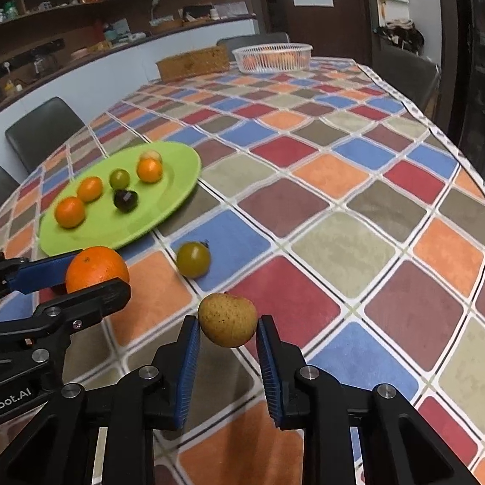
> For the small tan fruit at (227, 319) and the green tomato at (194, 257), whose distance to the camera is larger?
The green tomato.
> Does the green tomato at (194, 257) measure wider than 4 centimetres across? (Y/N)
N.
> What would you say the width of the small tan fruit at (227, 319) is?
2.7 centimetres.
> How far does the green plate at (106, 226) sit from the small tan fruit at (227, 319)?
21.1 centimetres.
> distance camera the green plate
26.6 centimetres.
